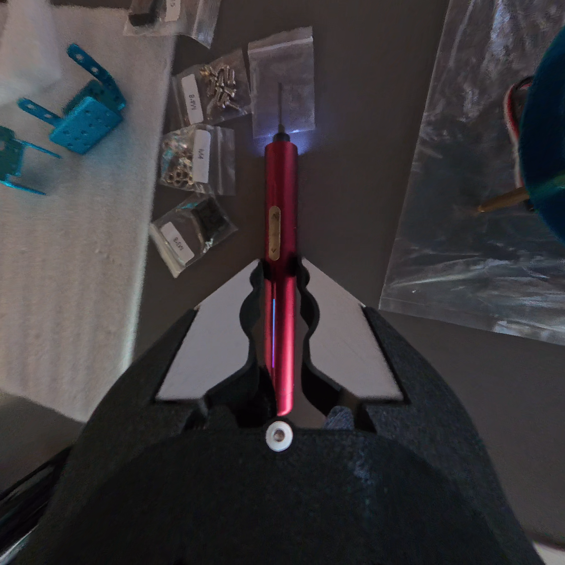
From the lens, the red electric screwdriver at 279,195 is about 135 millimetres away.
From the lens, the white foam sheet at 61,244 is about 190 millimetres away.
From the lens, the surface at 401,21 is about 133 millimetres away.
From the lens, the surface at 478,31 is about 126 millimetres away.
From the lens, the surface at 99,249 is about 183 millimetres away.
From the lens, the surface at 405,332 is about 146 millimetres away.
